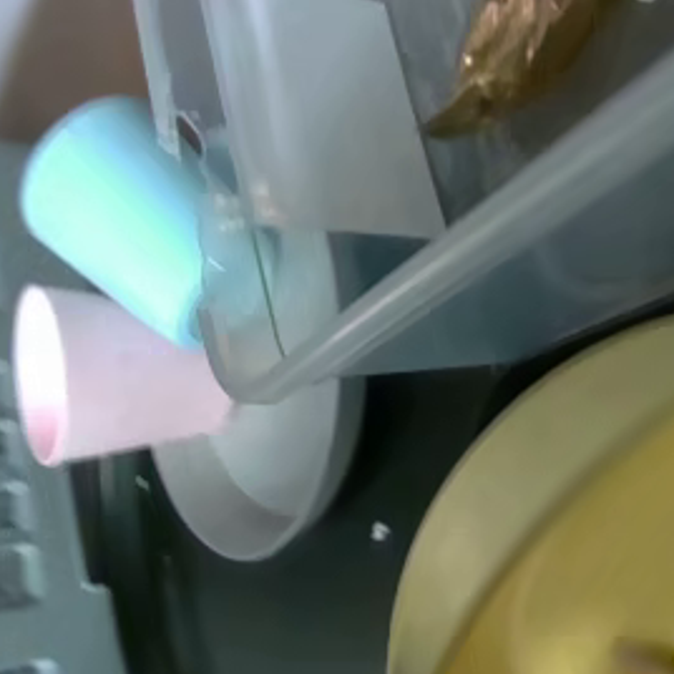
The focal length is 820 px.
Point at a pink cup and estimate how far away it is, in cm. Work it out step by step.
Pixel: (119, 393)
Edge pixels: (105, 298), (134, 449)
Size in pixels = √((134 - 105)² + (449 - 298)²) = 154 px
Real size ≈ 6.5 cm
Distance = focal length × real size / size in pixels = 820 × 6.5 / 154 = 34.6 cm
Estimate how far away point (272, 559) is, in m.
0.384
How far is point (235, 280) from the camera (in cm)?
18.9
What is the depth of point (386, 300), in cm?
14.1
